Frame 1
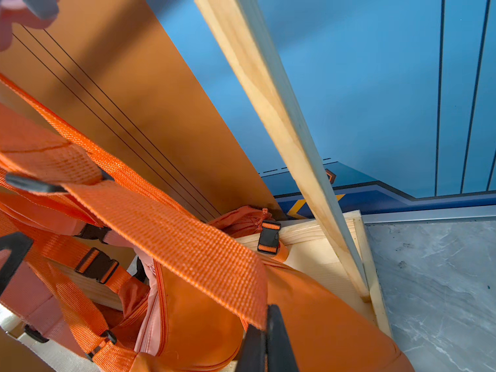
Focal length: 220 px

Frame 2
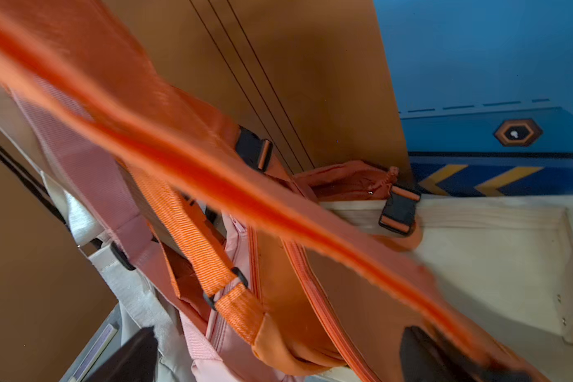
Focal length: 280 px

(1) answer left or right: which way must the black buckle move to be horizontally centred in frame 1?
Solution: right
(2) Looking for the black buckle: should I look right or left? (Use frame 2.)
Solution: right
